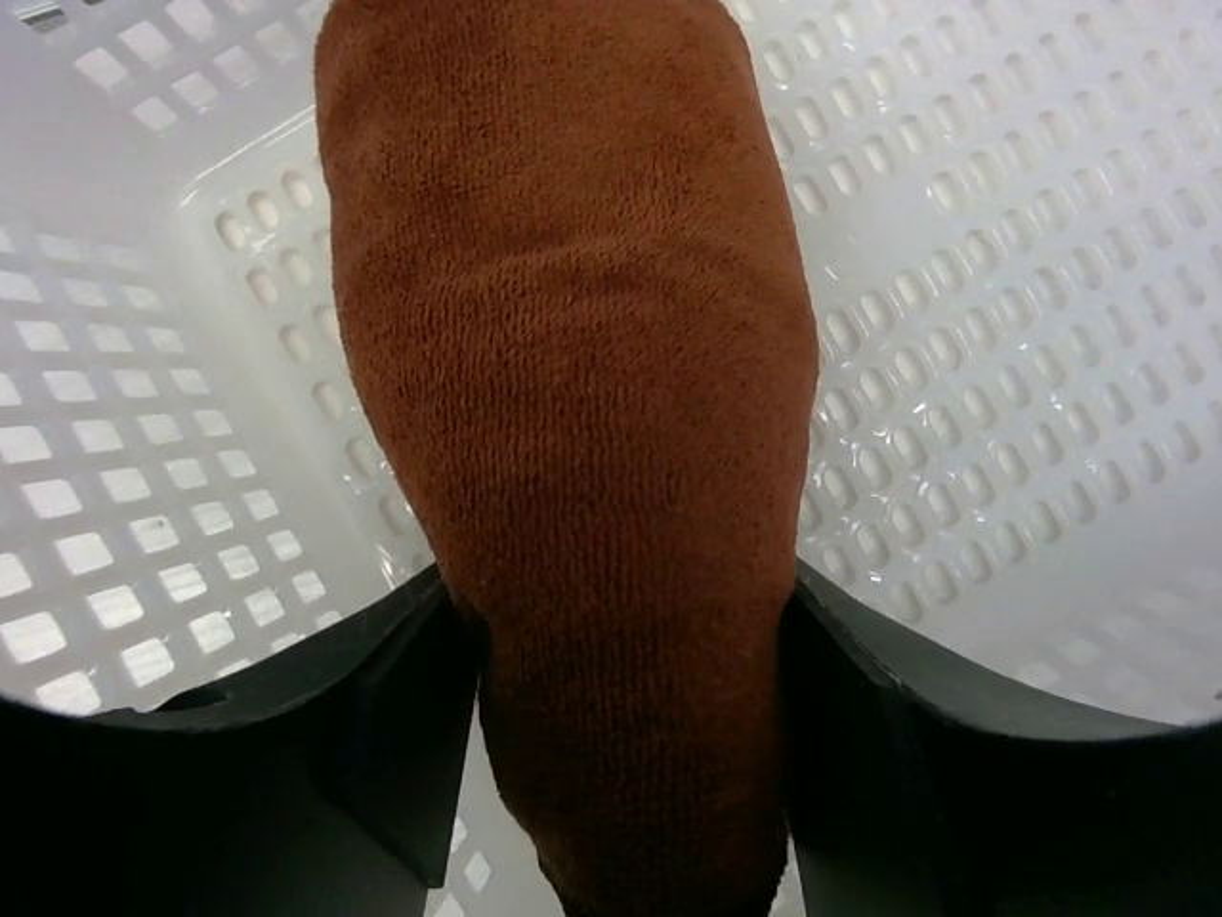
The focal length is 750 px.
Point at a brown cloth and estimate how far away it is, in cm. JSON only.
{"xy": [575, 300], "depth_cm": 10.1}
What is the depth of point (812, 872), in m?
0.107
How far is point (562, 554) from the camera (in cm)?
10.2
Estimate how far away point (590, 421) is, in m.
0.100
